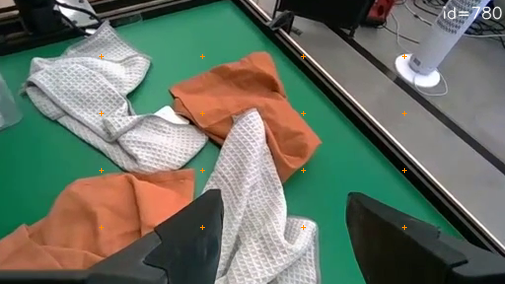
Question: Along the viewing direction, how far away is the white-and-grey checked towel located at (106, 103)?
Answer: Its depth is about 47.7 cm.

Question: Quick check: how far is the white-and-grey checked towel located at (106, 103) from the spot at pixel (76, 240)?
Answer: 21.4 cm or so.

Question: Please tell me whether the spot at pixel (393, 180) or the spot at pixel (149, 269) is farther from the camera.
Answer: The spot at pixel (393, 180) is farther.

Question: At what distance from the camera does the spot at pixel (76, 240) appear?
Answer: Estimated at 34.3 cm.

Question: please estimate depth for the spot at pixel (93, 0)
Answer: It's roughly 61.3 cm from the lens.

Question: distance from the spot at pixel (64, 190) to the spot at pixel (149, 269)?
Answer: Close to 39.6 cm.

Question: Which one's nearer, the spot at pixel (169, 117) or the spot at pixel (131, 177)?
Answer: The spot at pixel (131, 177) is the nearer one.

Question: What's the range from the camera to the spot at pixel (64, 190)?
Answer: Maybe 39.0 cm.

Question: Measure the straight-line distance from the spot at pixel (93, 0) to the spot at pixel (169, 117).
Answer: roughly 31.6 cm

